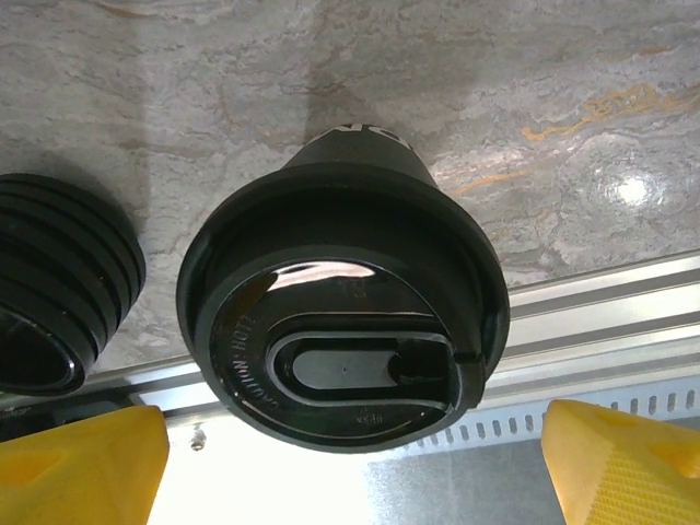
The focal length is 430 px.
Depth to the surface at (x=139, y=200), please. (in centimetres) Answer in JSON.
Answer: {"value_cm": 22.2}
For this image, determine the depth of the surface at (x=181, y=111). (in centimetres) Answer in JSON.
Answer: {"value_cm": 19.6}
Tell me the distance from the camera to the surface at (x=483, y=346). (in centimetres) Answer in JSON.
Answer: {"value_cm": 10.5}
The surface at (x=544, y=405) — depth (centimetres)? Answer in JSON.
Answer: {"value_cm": 28.3}
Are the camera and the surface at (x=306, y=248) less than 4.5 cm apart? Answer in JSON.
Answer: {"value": false}
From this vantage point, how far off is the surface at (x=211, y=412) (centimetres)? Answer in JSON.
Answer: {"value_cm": 30.9}
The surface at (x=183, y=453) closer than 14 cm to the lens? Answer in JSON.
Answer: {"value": false}
